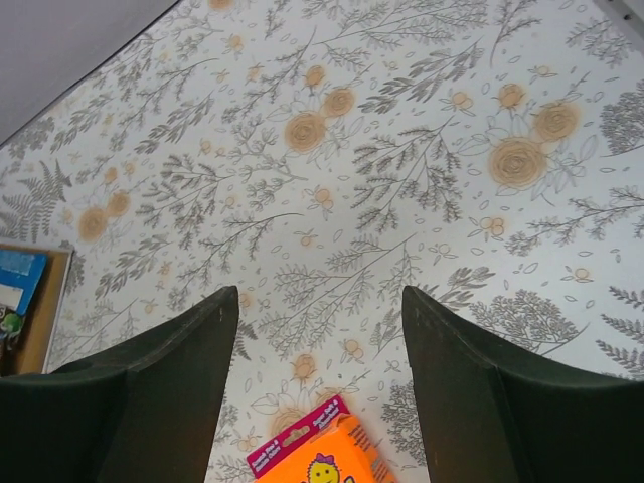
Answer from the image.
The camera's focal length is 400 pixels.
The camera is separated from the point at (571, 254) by 279 mm.
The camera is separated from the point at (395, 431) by 297 mm.
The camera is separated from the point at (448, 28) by 337 mm.
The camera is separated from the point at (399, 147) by 333 mm.
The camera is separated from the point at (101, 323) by 407 mm.
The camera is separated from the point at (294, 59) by 383 mm.
